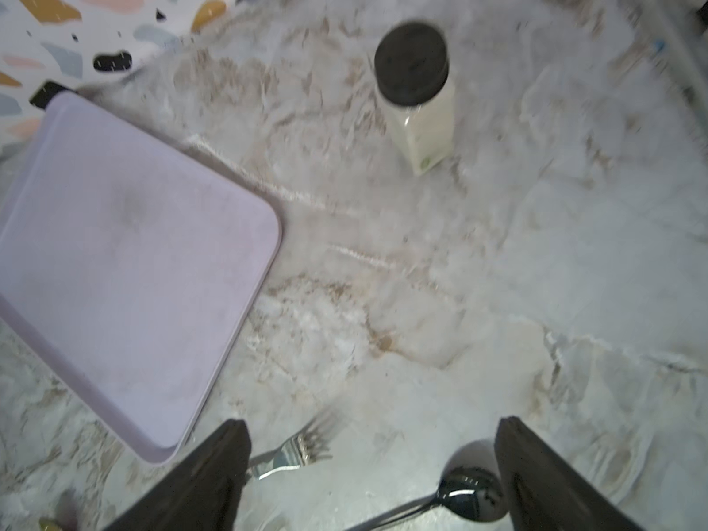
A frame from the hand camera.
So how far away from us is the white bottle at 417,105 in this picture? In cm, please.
17.6

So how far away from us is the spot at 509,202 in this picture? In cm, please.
23.9

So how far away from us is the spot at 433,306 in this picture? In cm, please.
25.0

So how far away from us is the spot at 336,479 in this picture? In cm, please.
26.2

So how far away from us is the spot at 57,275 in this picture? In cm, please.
39.0

